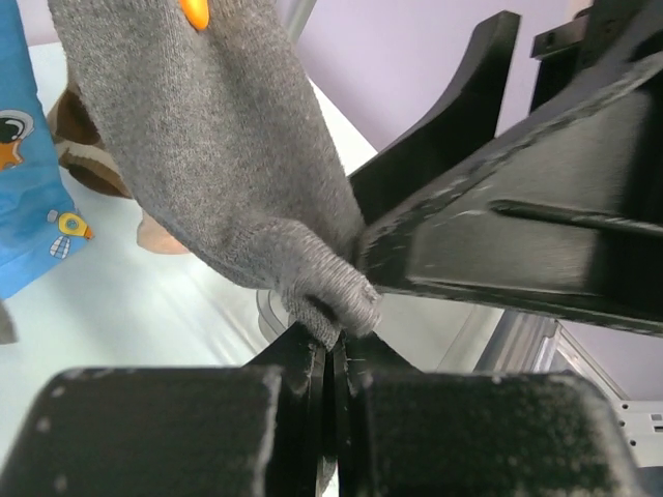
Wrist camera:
**Which is nearest the camera out of the brown-and-cream sock located at (78, 136) and the surface at (527, 265)?
[A] the brown-and-cream sock located at (78, 136)
[B] the surface at (527, 265)**
[B]

**what is distance between the blue cartoon-print cloth located at (26, 176) and the brown-and-cream sock located at (78, 136)
[A] 5.3 cm
[B] 10.0 cm
[C] 18.9 cm**
[A]

**At what distance from the camera does the blue cartoon-print cloth located at (26, 176) appear?
[A] 54.5 cm
[B] 20.0 cm
[C] 33.0 cm
[D] 12.2 cm**
[C]

**From the camera, how far is the surface at (41, 57)?
[A] 16.4 cm
[B] 28.2 cm
[C] 48.6 cm
[D] 83.6 cm**
[C]

**How far is the surface at (179, 360) from the surface at (424, 128)?
[A] 12.3 cm
[B] 17.4 cm
[C] 34.7 cm
[D] 24.6 cm**
[C]

**Which one is more in the foreground, the surface at (19, 119) or the surface at (424, 128)?
[A] the surface at (424, 128)
[B] the surface at (19, 119)**
[A]

